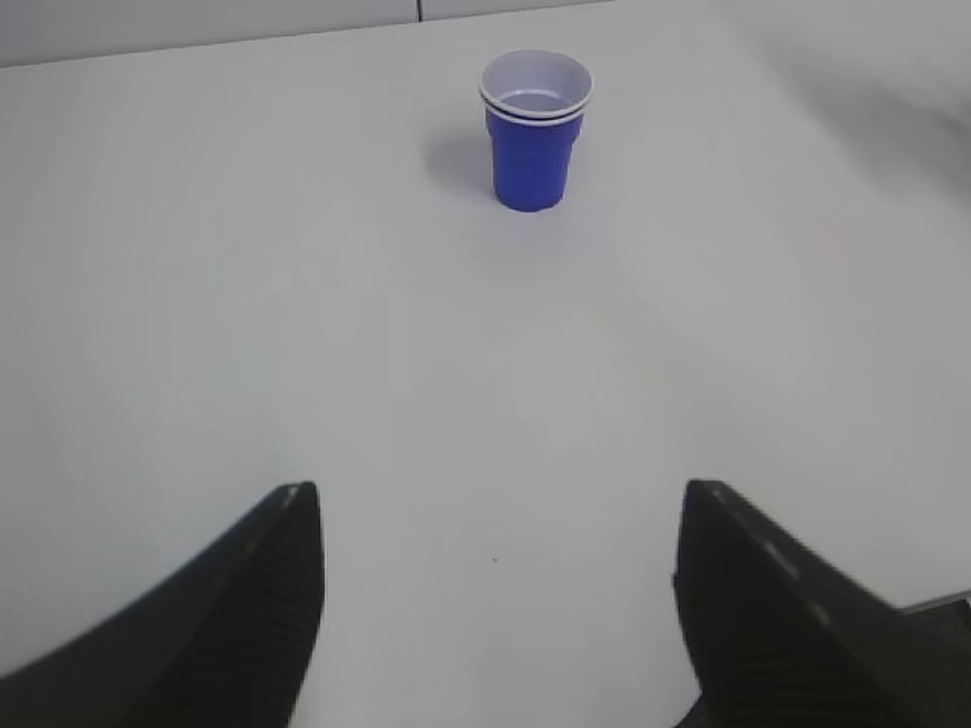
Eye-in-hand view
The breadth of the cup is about 5.7 cm.
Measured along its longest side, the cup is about 10.5 cm.
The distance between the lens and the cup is 51.3 cm.
